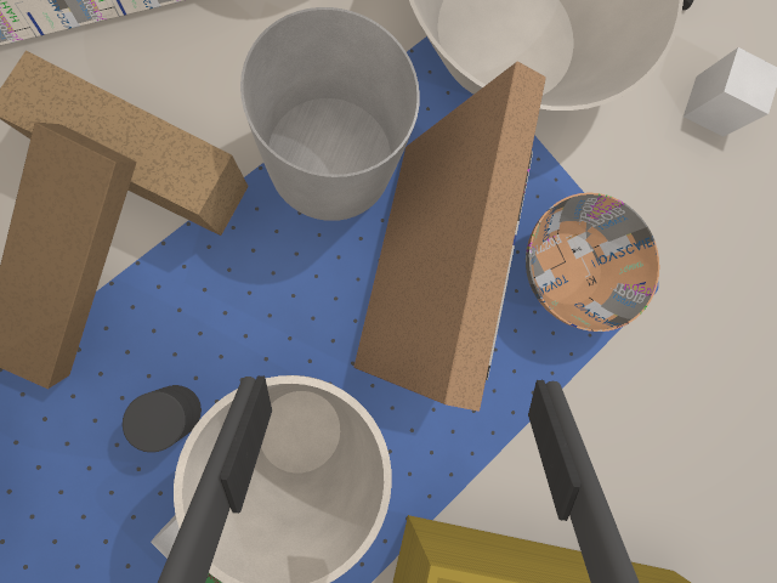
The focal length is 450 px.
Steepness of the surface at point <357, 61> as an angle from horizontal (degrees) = 89 deg
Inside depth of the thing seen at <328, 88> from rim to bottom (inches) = 3.4 inches
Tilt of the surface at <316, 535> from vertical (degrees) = 8 deg
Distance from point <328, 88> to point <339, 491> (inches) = 9.9 inches
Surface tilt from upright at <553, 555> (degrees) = 0 deg
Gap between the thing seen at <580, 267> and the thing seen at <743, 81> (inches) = 4.7 inches
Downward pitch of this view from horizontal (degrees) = 80 deg
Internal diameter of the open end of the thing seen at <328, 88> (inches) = 3.4 inches
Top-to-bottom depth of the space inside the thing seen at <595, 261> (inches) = 1.4 inches
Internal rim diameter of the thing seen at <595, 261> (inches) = 3.5 inches
